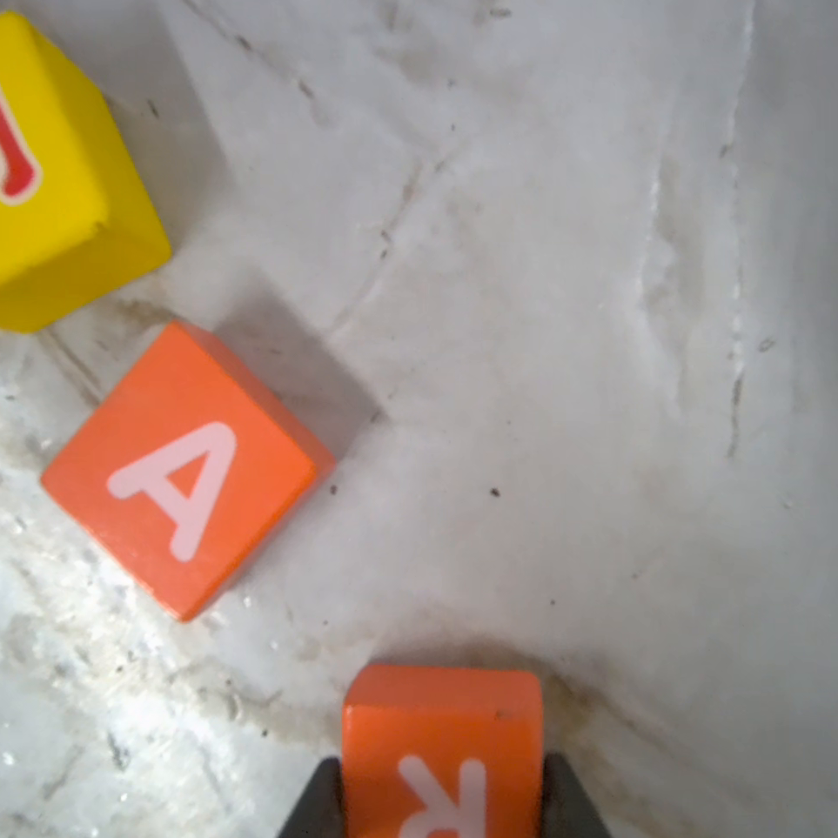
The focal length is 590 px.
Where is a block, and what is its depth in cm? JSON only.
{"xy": [440, 756], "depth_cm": 8.4}
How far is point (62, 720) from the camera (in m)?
0.100
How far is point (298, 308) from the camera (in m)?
0.097
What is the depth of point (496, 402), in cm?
9.8
